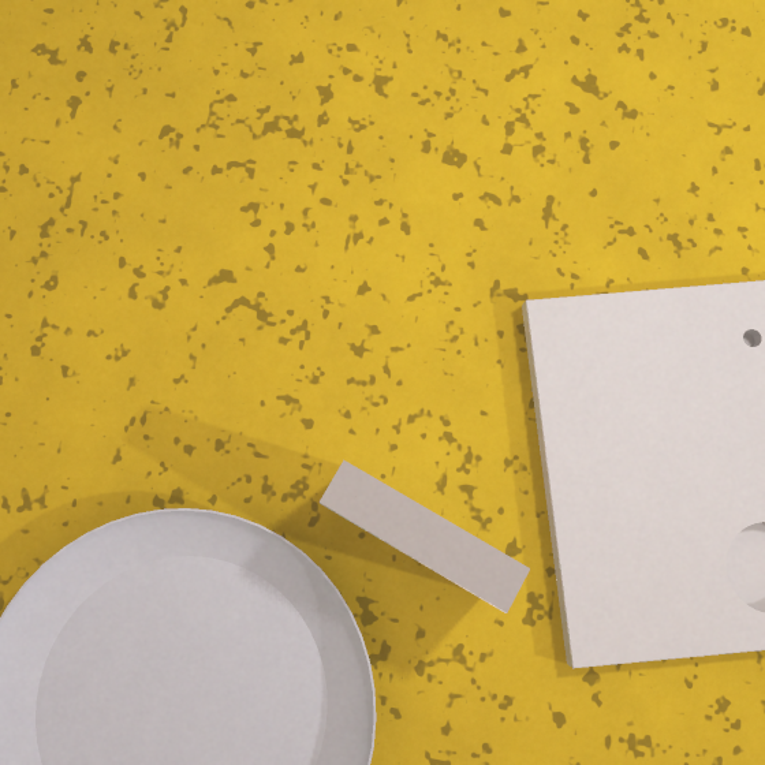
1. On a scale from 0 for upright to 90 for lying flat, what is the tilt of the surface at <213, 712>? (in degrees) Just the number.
90
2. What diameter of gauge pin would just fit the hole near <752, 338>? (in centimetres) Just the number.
1
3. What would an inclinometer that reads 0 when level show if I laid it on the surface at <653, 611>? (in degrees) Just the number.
0
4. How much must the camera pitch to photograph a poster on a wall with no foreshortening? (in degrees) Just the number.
80
